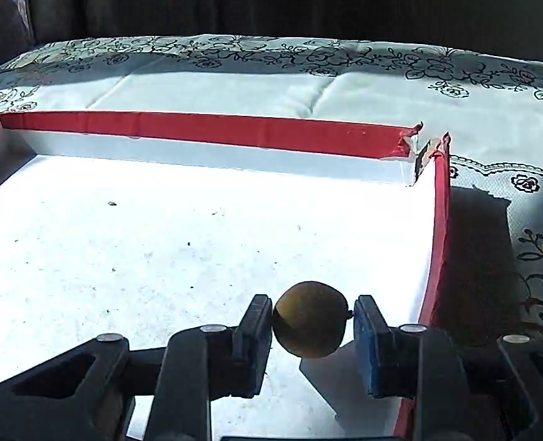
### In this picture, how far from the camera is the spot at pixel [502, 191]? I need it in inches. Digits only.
9.9

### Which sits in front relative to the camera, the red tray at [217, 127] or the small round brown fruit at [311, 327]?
small round brown fruit

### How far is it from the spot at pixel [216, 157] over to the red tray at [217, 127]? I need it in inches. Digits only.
0.7

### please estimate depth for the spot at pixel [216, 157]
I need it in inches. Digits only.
11.0

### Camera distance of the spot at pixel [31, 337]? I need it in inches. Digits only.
7.5

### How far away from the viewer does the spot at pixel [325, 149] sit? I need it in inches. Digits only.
10.3

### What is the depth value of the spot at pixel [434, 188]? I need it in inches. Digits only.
8.6

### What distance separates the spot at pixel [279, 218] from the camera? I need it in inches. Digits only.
9.6

